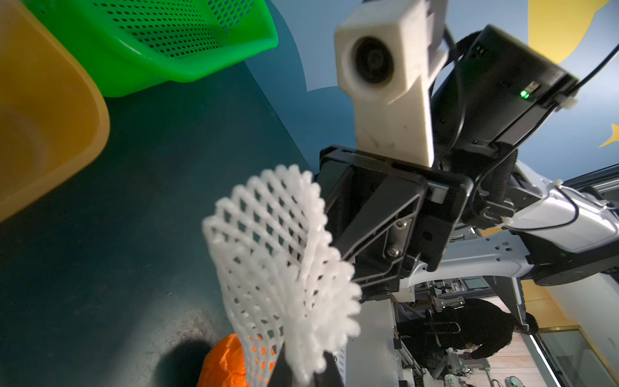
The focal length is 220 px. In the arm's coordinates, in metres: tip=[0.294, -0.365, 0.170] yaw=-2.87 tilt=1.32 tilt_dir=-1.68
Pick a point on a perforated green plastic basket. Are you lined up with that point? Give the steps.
Perforated green plastic basket: at (112, 36)
Spot straight below the gripper: (137, 351)
Gap right in the image ≈ -0.114 m
Gap up in the image ≈ 0.135 m
Image right, in the arm's axes = (cos(yaw), sin(yaw)) = (cos(-2.87), sin(-2.87)) = (-0.963, -0.268)
Image up, in the arm's axes = (-sin(yaw), cos(yaw)) = (0.268, -0.963)
Move = gap right * image right + gap up * image up = -0.114 * (-0.963, -0.268) + 0.135 * (0.268, -0.963) = (0.146, -0.099) m
New position = tip + move = (0.294, -0.365) + (0.146, -0.099) = (0.440, -0.464) m
Distance to move = sqrt(0.146^2 + (-0.099)^2) = 0.176 m
Lined up (within 0.02 m)? 0.176 >= 0.02, so no
